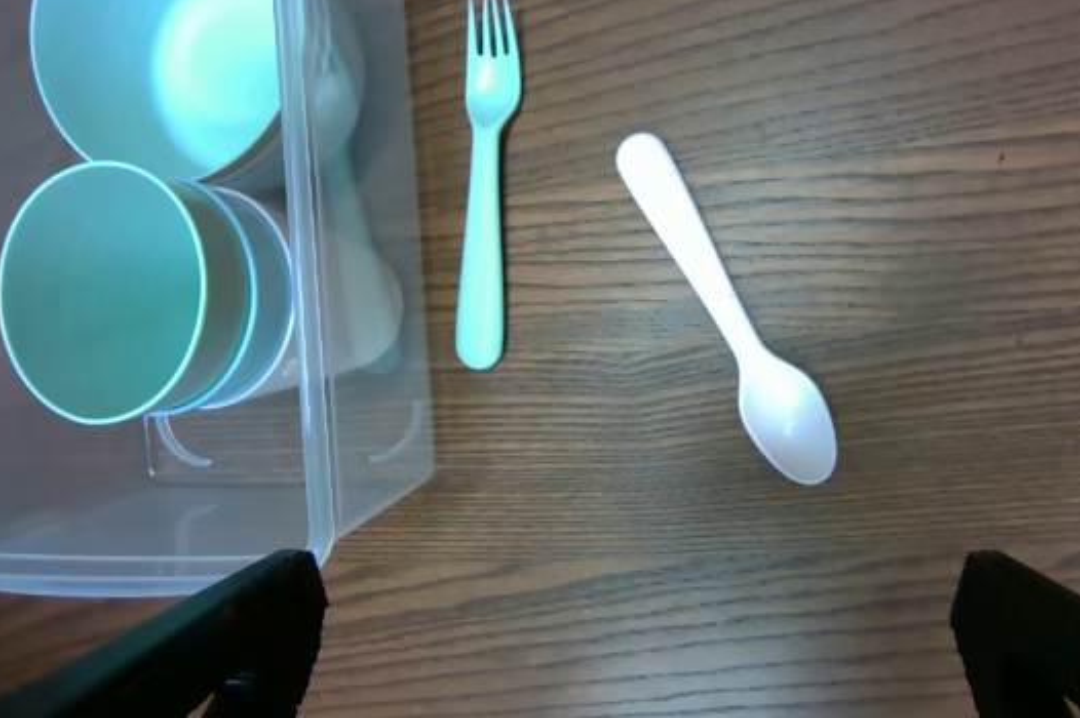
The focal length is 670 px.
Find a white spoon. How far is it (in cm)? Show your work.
Position in the image: (783, 407)
Edges: (644, 134), (819, 482)
Apparent span = sqrt((819 - 644)**2 + (482 - 134)**2) = 390 px
Real span ~ 15.8 cm
Depth = focal length * real span / apparent span = 670 * 15.8 / 390 = 27.1 cm
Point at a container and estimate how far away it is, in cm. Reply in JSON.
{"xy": [134, 509], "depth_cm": 31.3}
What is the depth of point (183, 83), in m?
0.30
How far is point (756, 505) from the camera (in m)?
0.28
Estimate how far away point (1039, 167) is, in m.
0.25
